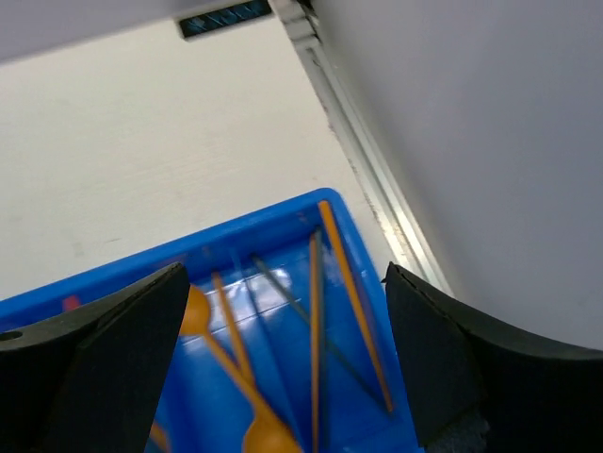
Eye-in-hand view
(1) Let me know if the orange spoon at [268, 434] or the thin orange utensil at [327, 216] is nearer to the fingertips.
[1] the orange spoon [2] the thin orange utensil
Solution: [2] the thin orange utensil
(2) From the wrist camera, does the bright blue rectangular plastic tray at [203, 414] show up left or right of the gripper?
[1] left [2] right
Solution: [1] left
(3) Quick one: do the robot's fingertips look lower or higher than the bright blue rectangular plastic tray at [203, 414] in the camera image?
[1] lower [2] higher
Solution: [2] higher
